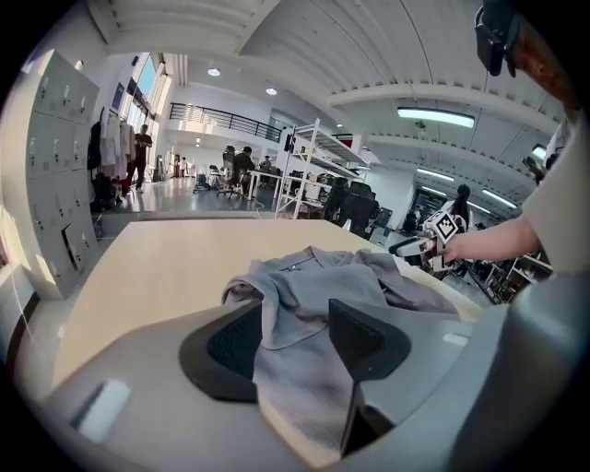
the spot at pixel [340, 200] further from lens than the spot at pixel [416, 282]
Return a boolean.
true
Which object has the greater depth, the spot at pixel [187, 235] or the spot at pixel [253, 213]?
spot at pixel [253, 213]
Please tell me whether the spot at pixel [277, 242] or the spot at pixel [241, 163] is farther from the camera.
spot at pixel [241, 163]
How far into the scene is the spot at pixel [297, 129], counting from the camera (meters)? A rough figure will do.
2.2
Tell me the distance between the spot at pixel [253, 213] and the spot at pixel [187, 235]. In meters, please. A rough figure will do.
2.2
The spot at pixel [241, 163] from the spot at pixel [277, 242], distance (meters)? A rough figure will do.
3.2
